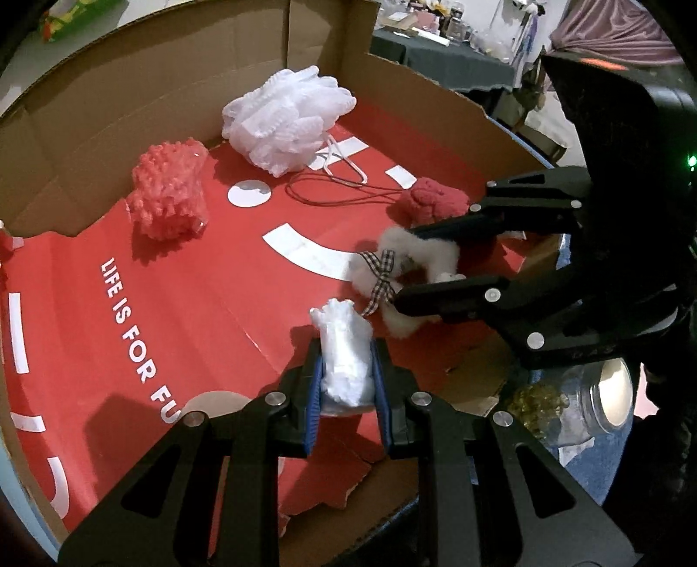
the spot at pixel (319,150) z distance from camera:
8.4 in
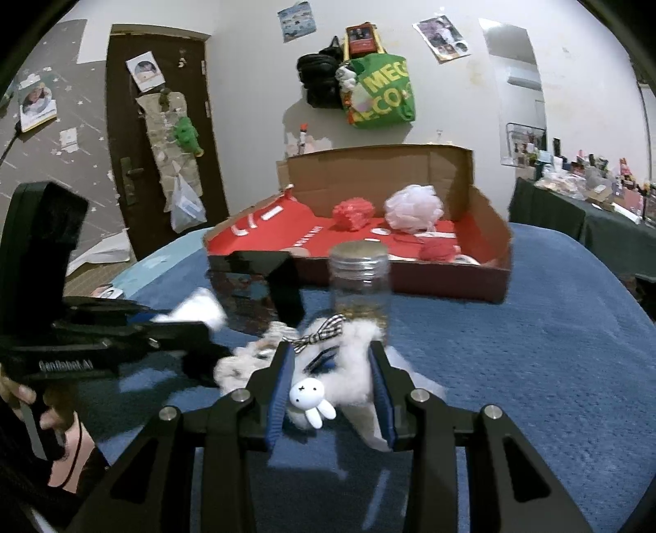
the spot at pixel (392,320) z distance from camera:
8.3 in
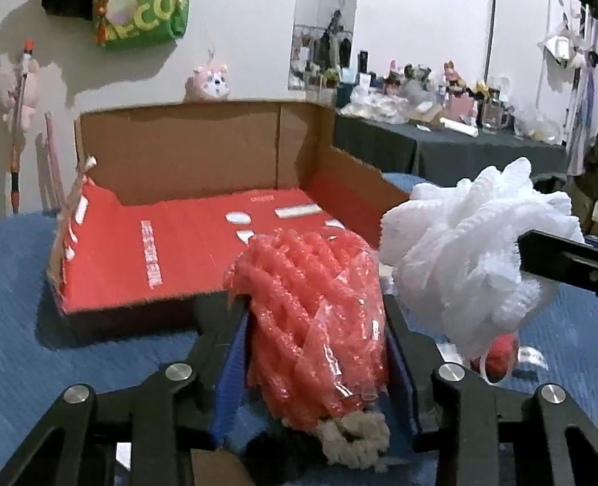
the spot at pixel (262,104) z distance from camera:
18.2 in
